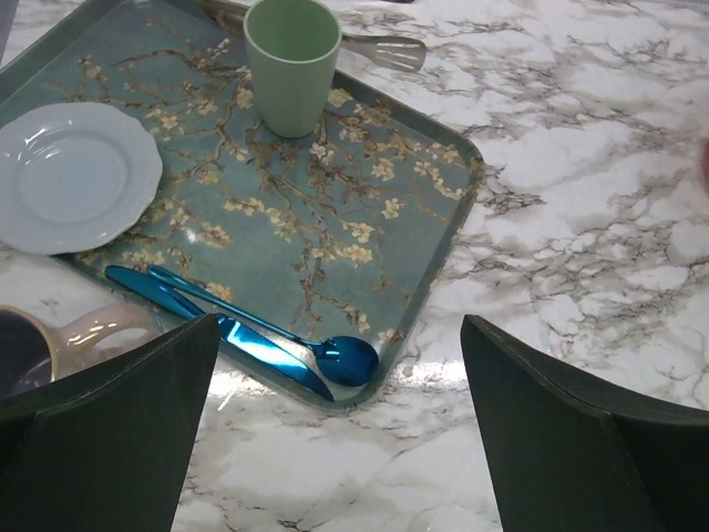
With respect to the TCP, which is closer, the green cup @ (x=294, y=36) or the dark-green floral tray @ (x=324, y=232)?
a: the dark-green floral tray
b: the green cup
a
